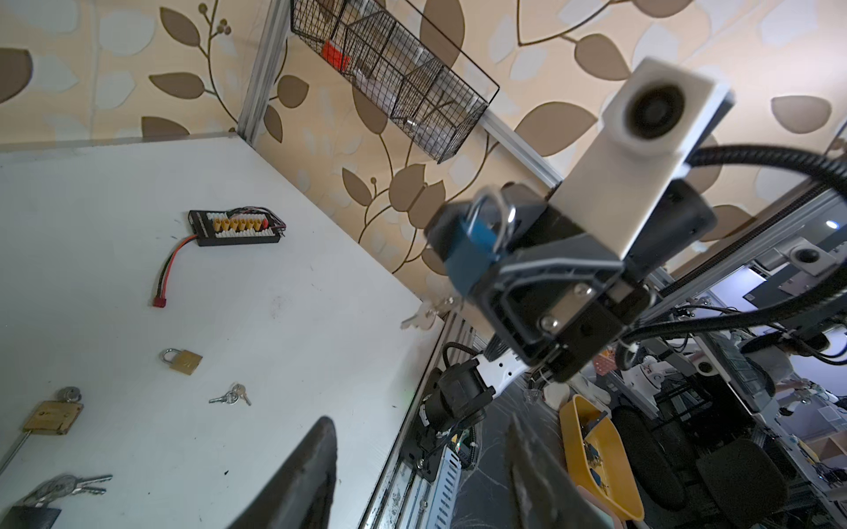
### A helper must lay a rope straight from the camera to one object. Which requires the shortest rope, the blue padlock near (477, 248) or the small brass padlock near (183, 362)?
the blue padlock

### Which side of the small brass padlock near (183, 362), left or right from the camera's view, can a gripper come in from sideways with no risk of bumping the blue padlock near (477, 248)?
left

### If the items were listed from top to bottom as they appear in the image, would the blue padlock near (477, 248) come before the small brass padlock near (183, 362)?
yes

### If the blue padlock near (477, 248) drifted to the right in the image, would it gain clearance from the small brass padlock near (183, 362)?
yes

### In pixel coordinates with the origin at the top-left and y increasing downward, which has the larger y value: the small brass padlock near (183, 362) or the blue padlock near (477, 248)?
the small brass padlock

